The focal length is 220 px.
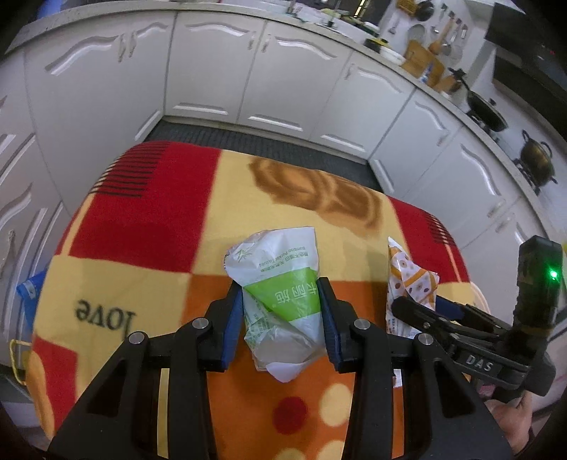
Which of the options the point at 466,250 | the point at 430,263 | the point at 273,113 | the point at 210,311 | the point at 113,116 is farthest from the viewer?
the point at 273,113

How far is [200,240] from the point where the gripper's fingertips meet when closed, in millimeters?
91

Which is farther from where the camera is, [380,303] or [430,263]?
[430,263]

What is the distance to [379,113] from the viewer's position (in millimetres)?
1088

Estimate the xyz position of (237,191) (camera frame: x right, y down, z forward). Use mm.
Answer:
(-46, -43, 228)

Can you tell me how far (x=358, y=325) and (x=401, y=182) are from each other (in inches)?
48.70

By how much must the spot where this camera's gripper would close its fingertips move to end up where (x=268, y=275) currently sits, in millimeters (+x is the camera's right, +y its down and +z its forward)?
(-6, -13, -26)

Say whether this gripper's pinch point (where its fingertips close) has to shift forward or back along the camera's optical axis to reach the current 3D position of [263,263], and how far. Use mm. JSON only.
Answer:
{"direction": "back", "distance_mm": 23}

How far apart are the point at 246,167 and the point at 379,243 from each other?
0.188 metres

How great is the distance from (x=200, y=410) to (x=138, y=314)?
12.4cm

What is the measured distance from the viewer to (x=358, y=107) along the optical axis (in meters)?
1.073

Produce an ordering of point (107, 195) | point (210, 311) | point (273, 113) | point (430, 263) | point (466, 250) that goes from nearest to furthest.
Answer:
point (210, 311) < point (107, 195) < point (430, 263) < point (466, 250) < point (273, 113)

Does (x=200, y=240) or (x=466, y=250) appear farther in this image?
(x=466, y=250)

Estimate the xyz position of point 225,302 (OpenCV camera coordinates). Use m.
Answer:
(-0.025, 0.032, 0.093)

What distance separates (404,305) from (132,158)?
31.9 centimetres

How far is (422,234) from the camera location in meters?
0.297

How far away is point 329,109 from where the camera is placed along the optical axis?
109.5 centimetres

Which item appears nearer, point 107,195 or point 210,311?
point 210,311

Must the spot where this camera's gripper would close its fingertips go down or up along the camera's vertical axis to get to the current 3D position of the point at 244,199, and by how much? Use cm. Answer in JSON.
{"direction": "up", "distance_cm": 6.9}

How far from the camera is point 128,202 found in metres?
0.178

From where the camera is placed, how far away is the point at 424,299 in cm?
16.3

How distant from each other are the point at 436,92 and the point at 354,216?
3.711ft

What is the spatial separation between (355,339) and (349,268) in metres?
0.147

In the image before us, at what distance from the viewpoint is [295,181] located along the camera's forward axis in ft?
0.878

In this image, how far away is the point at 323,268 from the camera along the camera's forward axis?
0.667 ft

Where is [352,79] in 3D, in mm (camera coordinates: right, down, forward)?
(388, -823, 921)

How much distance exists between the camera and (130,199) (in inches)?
7.08
